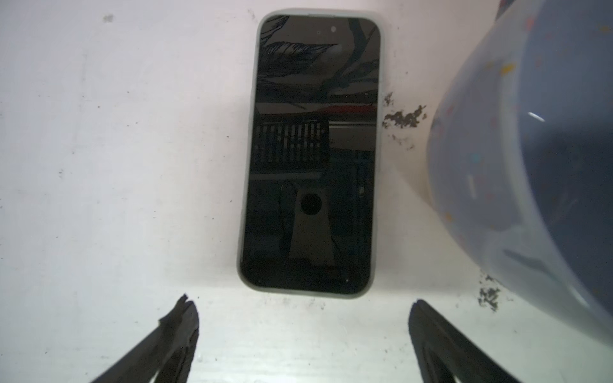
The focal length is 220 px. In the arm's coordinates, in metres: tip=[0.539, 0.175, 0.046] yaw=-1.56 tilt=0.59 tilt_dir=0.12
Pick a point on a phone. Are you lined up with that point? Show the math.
Phone: pixel (307, 218)
Going straight down, the gripper lands at: (306, 292)
Offset right in the picture ≈ 0.000 m
Offset up in the picture ≈ 0.037 m
Picture right, in the arm's axes = (cos(yaw), sin(yaw)) = (cos(-1.56), sin(-1.56)) = (0.011, -1.000)
Picture up, in the arm's axes = (-sin(yaw), cos(yaw)) = (1.000, 0.011)
Move = offset right * picture right + offset up * picture up = 0.000 * (0.011, -1.000) + 0.037 * (1.000, 0.011) = (0.037, 0.000) m
New position = tip + move = (0.539, 0.175) + (0.037, 0.000) = (0.576, 0.175) m
Distance to move = sqrt(0.037^2 + 0.000^2) = 0.037 m
Lined up (within 0.02 m)? 0.037 >= 0.02, so no
